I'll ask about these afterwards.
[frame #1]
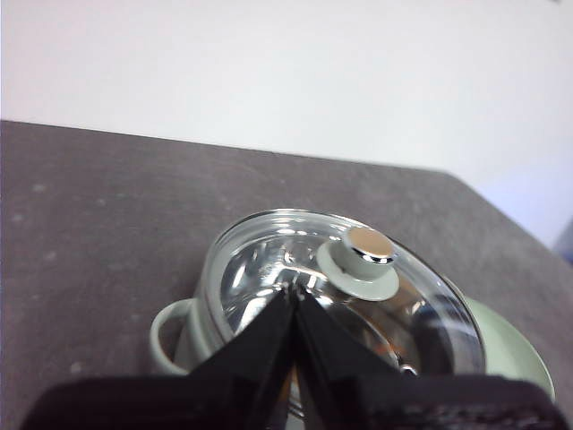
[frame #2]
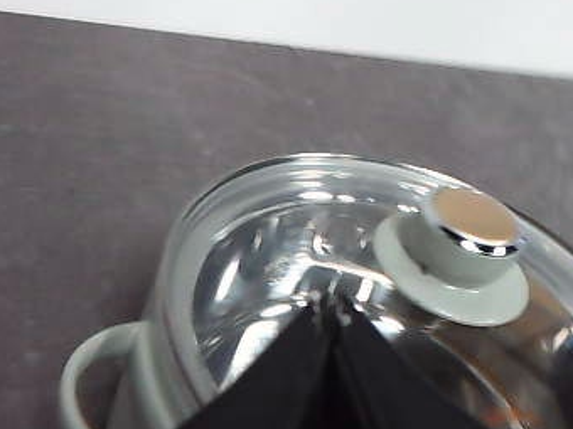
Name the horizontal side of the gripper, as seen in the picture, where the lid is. right
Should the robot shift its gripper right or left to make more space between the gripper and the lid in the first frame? left
